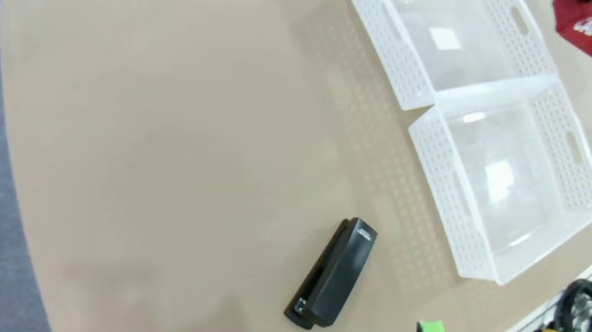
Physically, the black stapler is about 11.9 cm in length.
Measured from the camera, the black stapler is 36.5 cm away.
